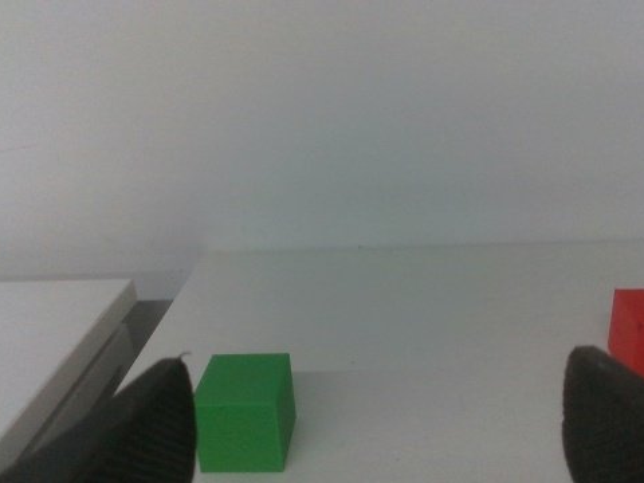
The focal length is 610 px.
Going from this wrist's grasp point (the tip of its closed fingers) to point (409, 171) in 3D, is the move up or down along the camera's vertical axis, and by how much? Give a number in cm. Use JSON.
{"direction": "up", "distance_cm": 10.0}

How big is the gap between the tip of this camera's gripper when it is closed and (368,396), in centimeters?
31.3

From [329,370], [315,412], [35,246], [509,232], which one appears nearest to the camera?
[315,412]

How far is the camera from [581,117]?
56.8 centimetres

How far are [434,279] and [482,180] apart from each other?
11.8 cm

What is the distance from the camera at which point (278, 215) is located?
63.9cm

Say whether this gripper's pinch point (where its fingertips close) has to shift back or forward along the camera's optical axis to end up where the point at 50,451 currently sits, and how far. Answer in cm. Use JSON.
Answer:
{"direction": "back", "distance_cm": 3.3}

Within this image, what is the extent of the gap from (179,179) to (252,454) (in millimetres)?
350

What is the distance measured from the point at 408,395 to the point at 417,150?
0.880 ft

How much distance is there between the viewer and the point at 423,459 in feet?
1.185

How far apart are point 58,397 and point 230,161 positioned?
26.8 cm

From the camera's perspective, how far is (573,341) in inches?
18.03

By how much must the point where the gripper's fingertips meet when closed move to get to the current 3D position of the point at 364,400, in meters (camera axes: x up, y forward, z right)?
(-0.080, 0.298, 0.017)

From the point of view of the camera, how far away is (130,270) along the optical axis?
2.239ft

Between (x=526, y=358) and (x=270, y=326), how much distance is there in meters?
0.210

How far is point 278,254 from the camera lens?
2.124ft

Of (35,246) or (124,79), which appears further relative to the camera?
(35,246)

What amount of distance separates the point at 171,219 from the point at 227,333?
189 mm

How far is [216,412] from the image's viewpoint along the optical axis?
34.4 centimetres

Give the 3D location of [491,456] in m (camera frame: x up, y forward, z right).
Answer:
(-0.129, 0.358, 0.102)

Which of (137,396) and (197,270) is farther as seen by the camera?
(197,270)

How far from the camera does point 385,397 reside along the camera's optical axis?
41.7 cm

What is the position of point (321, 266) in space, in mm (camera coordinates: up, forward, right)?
(-25, 612, -1)

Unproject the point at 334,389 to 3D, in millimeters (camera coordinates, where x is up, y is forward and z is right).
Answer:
(-105, 430, 9)

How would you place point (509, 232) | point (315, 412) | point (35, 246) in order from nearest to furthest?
point (315, 412)
point (509, 232)
point (35, 246)

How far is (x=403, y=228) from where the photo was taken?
0.632m

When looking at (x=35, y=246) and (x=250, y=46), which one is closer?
(x=250, y=46)
